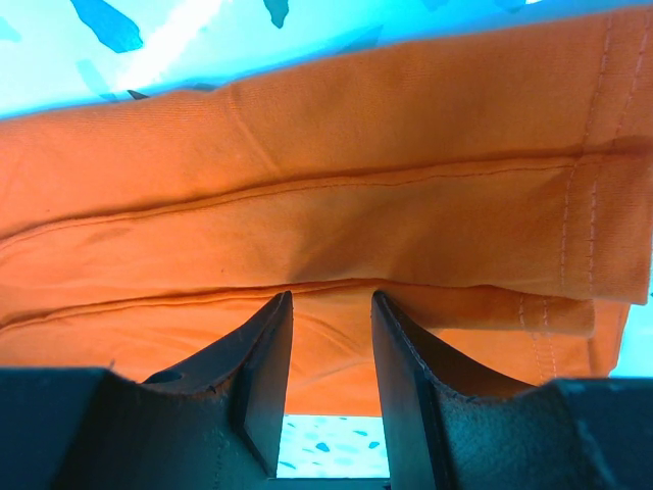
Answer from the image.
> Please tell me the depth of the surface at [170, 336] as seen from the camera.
I'd say 0.215 m.
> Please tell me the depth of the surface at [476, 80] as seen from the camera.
I'd say 0.095 m.
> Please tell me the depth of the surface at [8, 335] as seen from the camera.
I'd say 0.250 m.
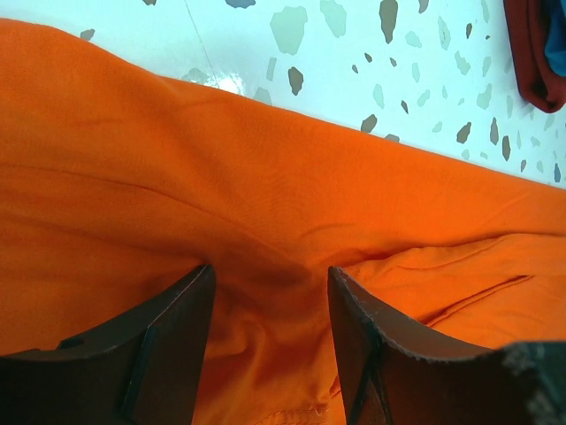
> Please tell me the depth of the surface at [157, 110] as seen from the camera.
I'd say 0.125 m.
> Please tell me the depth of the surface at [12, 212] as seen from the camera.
I'd say 0.110 m.
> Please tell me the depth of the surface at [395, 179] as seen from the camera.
I'd say 0.201 m.
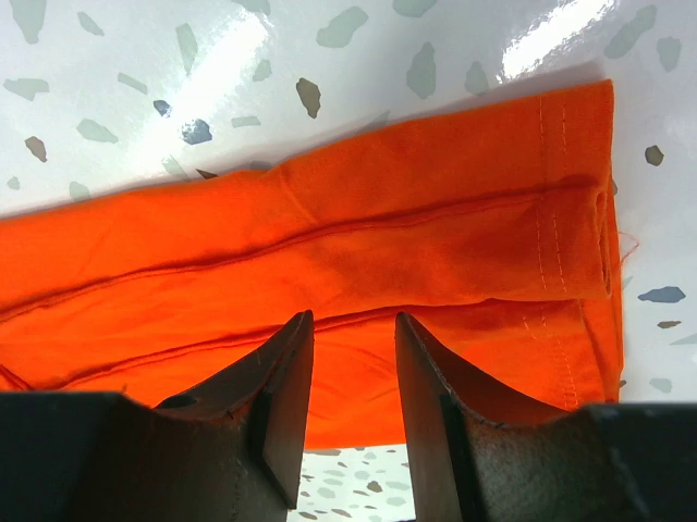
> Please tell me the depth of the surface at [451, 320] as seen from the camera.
I'd say 0.175 m.
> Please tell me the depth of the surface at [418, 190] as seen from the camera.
I'd say 0.151 m.
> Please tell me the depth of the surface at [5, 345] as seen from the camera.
I'd say 0.274 m.
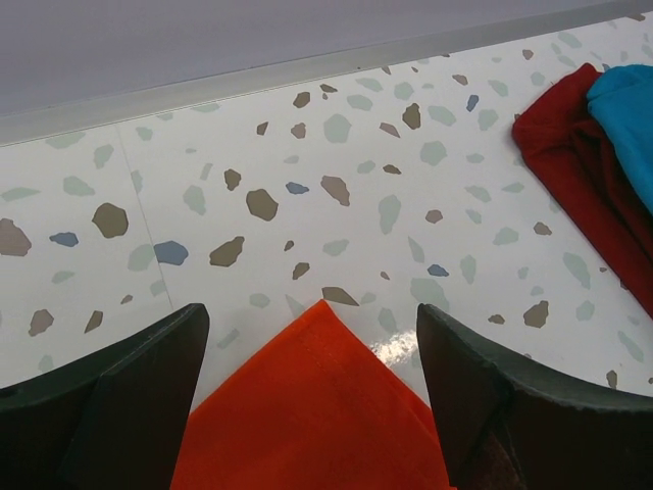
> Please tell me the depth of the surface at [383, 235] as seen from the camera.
I'd say 0.208 m.
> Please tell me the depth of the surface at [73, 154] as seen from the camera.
I'd say 0.196 m.
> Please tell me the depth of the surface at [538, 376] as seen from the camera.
I'd say 0.082 m.
